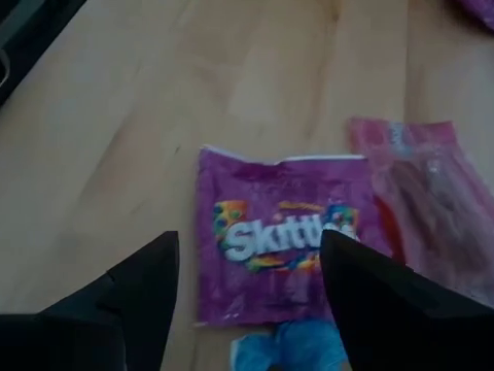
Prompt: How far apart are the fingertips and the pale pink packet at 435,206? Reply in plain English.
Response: Distance is 10.5 centimetres.

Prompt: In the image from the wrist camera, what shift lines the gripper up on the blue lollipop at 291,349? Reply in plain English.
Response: Move 1.7 centimetres right and 3.6 centimetres down.

